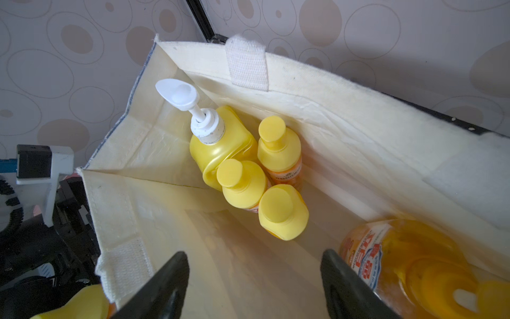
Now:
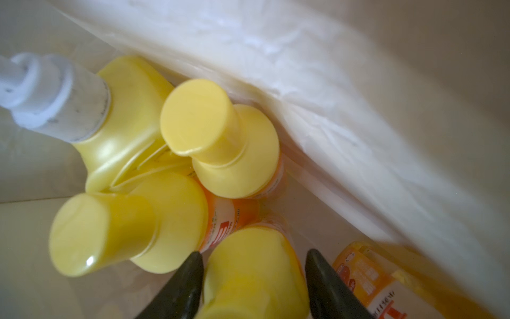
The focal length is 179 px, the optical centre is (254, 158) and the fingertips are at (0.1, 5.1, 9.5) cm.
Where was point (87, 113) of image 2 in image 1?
[220, 130]
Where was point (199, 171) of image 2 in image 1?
[263, 156]
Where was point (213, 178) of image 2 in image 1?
[271, 158]
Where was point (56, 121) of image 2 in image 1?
[212, 133]
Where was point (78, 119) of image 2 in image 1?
[217, 133]
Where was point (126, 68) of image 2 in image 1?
[227, 112]
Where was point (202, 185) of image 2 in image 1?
[260, 167]
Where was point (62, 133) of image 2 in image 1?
[210, 139]
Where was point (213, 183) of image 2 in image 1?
[270, 161]
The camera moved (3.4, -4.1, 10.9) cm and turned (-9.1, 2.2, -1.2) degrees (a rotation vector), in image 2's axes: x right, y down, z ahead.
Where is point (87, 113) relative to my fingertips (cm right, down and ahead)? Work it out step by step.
In image 1: (220, 130)
Lens distortion: small
Without the rotation = (220, 130) rotated by (9.1, -2.2, 1.2) degrees = (212, 99)
Parallax in x = 212 − 87 = 125 px
Pixels from centre = 212 − 254 = -42 px
Depth = (focal length × move right − pixels from centre × move ahead) / parallax = (179 × 3.4 − (-42) × 10.9) / 125 = (608.6 − (-457.8)) / 125 = 1066.4 / 125 = 8.5 cm
Right of the camera ≈ -7.9 cm
Down from the camera ≈ -2.0 cm
From the fingertips = (right, down, depth) − fingertips = (-7.9, -2.0, 8.5) − (0.1, 5.1, 9.5) = (-8.0, -7.1, -1.0) cm
Would the fingertips close on that exact spot? no
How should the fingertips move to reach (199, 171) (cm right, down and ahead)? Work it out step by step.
In image 1: (263, 156)
Lens distortion: small
Without the rotation = (263, 156) rotated by (9.1, -2.2, 1.2) degrees = (257, 127)
Parallax in x = 257 − 199 = 58 px
Pixels from centre = 257 − 254 = 3 px
Depth = (focal length × move right − pixels from centre × move ahead) / parallax = (179 × 3.4 − 3 × 10.9) / 58 = (608.6 − 32.7) / 58 = 575.9 / 58 = 9.9 cm
Right of the camera = (x − centre x) × depth / focal length = (199 − 254) × 9.9 / 179 = -3.0 cm
Down from the camera = (y − centre y) × depth / focal length = (171 − 158) × 9.9 / 179 = 0.7 cm
From the fingertips = (right, down, depth) − fingertips = (-3.0, 0.7, 9.9) − (0.1, 5.1, 9.5) = (-3.1, -4.4, 0.4) cm
Would the fingertips close on that exact spot? no
